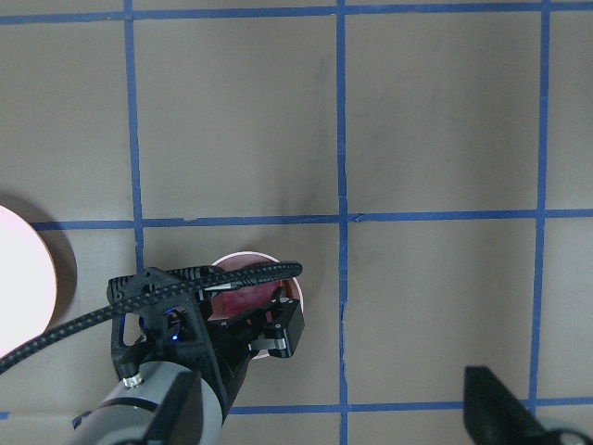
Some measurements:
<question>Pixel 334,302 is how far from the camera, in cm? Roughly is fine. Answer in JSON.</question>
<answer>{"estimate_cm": 52}</answer>
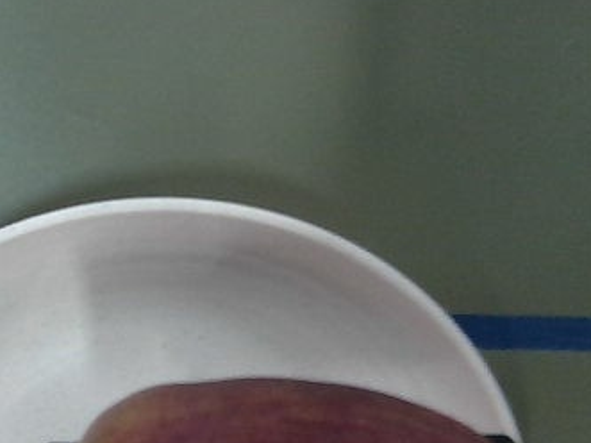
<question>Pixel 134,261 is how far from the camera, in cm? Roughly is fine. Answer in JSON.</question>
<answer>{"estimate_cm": 21}</answer>
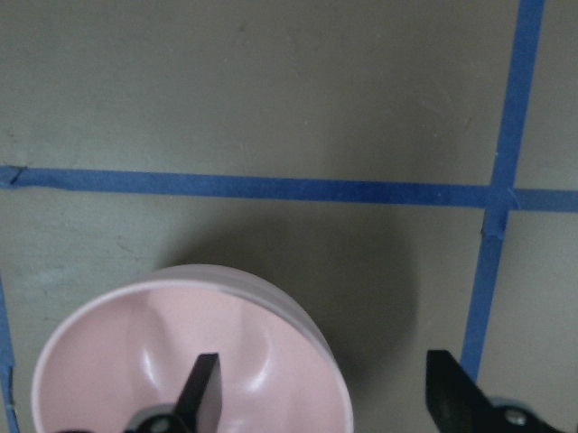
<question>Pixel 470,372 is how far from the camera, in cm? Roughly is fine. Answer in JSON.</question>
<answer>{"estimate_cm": 21}</answer>
